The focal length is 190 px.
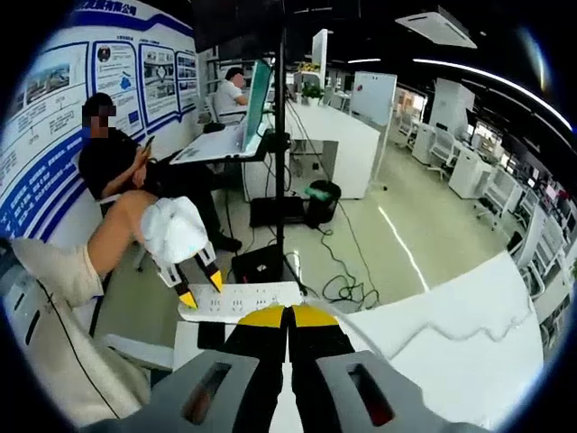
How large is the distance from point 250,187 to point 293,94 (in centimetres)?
201.2

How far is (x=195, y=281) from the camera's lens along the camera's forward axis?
1.127m

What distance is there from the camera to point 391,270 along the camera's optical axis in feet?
4.053

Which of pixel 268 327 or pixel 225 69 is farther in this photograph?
pixel 225 69

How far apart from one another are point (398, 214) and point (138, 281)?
8.034 feet

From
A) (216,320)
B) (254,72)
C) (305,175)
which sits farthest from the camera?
(305,175)

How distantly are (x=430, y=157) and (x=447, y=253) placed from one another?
2.385m

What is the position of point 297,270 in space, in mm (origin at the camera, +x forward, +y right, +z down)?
(1248, 62, 343)

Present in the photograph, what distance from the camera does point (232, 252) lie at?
1.345 meters

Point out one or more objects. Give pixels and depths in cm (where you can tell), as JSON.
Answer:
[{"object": "black pole", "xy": [282, 136], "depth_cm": 60.2}, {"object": "power strip", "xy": [248, 299], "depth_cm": 30.9}, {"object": "seated person", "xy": [112, 167]}]

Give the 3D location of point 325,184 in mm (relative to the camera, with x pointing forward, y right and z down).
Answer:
(1529, 313, -286)

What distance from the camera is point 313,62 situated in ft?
7.186

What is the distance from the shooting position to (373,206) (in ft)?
6.009

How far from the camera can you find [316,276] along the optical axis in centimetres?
121.0

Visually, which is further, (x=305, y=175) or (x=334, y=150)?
(x=305, y=175)

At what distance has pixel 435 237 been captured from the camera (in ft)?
4.917

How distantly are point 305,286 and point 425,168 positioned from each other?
338.9cm

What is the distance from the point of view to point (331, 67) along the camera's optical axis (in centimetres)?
370.4
